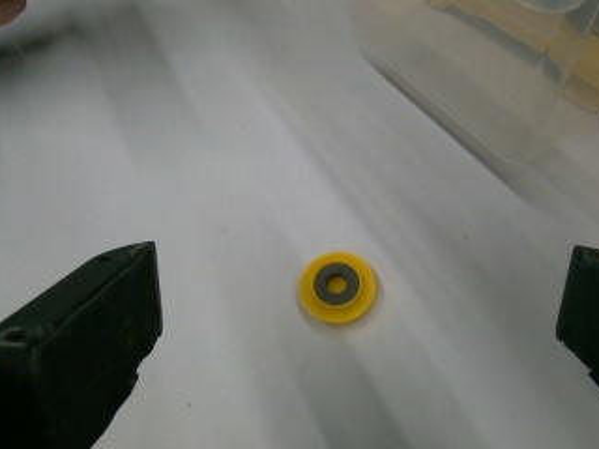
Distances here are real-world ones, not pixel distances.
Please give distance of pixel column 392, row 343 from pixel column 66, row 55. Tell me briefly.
About 284 mm, straight-line.
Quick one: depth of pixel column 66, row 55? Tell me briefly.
Roughly 283 mm.
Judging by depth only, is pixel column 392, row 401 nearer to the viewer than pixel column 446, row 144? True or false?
true
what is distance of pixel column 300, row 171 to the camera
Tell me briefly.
Looks like 199 mm.
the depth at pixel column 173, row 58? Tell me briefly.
Estimated at 262 mm.
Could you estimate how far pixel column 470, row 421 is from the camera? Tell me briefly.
Somewhere near 132 mm.
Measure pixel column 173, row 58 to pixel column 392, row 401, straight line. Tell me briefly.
The distance is about 236 mm.
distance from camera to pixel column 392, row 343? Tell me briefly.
Roughly 150 mm.
